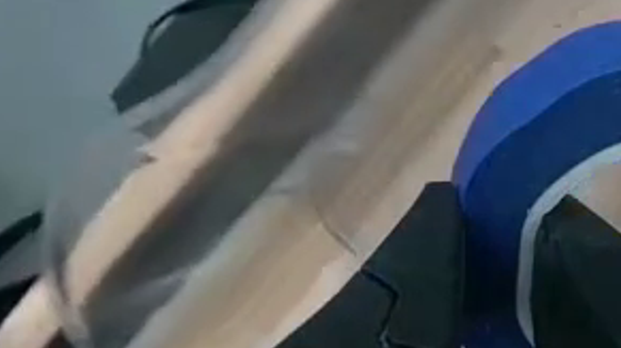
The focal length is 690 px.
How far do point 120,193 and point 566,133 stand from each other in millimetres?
202

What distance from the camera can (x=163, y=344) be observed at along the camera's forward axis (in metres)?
0.28

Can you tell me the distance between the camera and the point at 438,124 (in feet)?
0.75

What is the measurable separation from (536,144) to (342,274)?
17.0 centimetres

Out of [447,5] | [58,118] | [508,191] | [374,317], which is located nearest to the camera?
[374,317]

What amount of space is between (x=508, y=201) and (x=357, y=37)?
0.15 m

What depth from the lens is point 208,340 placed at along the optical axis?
0.28 metres

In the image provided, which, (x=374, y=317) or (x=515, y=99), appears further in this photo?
(x=515, y=99)

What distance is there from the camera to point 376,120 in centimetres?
23.8

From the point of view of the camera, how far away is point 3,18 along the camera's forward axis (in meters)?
1.29

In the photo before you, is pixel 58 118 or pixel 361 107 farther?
pixel 58 118

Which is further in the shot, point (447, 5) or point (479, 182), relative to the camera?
point (447, 5)

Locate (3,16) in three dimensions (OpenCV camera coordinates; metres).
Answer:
(-0.528, -0.280, 1.291)

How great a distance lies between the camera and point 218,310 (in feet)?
0.90

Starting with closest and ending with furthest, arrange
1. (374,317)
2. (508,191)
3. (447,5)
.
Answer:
(374,317) < (508,191) < (447,5)

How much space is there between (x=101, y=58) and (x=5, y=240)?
0.36 meters

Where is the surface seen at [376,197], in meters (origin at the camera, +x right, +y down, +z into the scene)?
(0.024, 0.008, 0.242)

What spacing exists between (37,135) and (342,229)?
1.14 m

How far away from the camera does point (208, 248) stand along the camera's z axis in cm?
26.9

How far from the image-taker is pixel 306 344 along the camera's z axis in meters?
0.06

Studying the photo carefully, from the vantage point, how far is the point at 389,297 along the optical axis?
70 millimetres

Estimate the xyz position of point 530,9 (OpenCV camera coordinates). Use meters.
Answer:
(0.071, -0.053, 0.213)

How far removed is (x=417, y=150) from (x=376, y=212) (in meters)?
0.03
